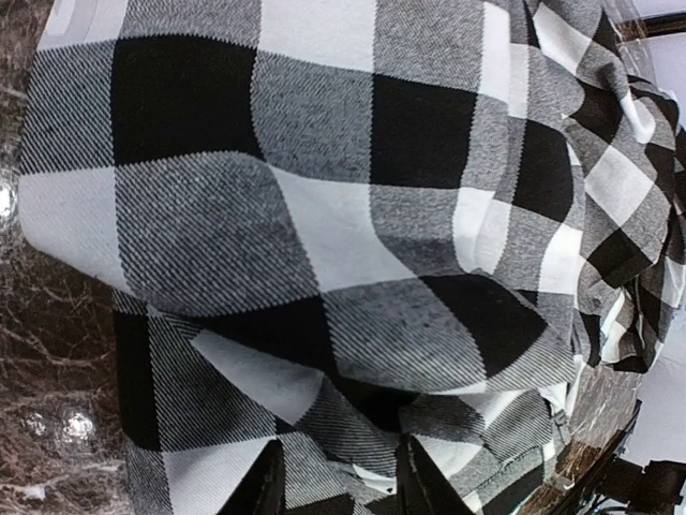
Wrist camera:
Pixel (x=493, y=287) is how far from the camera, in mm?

Approximately 117 millimetres.

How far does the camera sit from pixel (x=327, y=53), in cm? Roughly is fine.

It's about 10 centimetres away.

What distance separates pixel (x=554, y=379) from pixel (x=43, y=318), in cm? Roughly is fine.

Approximately 15 centimetres.

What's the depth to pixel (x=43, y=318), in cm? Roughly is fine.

That's 8 centimetres.

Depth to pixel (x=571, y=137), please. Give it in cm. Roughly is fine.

It's roughly 19 centimetres from the lens.

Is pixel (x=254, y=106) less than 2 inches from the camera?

No

